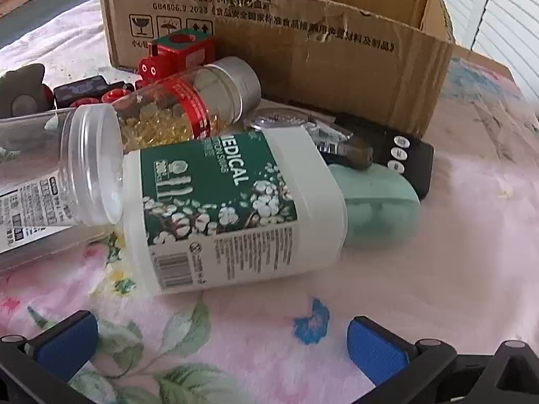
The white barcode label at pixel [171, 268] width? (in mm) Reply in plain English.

From the image, the width of the white barcode label at pixel [171, 268] is estimated at 13 mm.

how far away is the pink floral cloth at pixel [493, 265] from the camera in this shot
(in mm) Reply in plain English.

The range from the camera to the pink floral cloth at pixel [493, 265] is 171 mm.

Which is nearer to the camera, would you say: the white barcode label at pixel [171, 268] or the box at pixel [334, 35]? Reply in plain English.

Of the white barcode label at pixel [171, 268] and the box at pixel [334, 35], the camera is closer to the white barcode label.

